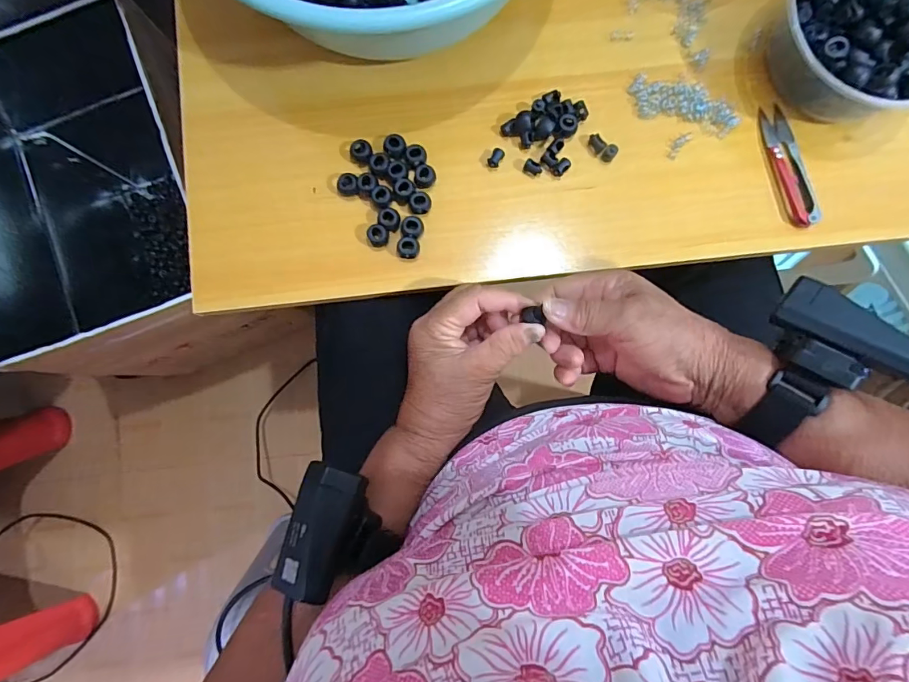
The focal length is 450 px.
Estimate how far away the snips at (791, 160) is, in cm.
35.9
